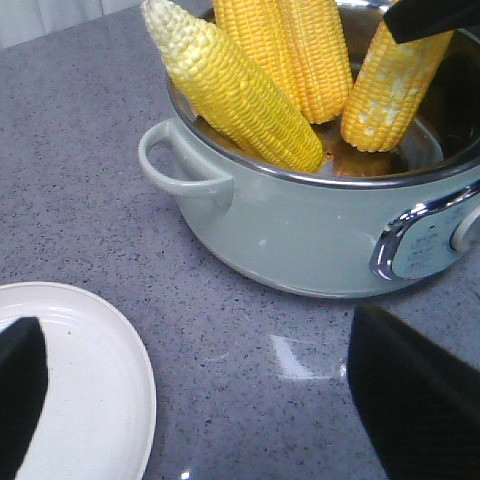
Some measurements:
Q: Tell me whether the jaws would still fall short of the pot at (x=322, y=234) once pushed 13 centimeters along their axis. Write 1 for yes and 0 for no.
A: 1
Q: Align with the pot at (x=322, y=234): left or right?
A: right
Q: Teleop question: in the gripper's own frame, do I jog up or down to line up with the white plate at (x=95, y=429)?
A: down
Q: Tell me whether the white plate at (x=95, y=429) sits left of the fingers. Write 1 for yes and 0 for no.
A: 1
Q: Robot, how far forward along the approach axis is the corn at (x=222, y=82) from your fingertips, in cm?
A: approximately 19.4 centimeters
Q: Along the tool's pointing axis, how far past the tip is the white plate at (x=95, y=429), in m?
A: approximately 0.146 meters
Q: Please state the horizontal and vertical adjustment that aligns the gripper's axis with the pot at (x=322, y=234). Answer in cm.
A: 7.7 centimeters to the right / 4.7 centimeters down
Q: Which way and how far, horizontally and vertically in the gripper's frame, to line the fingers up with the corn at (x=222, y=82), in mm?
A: 17 millimeters to the right / 40 millimeters up
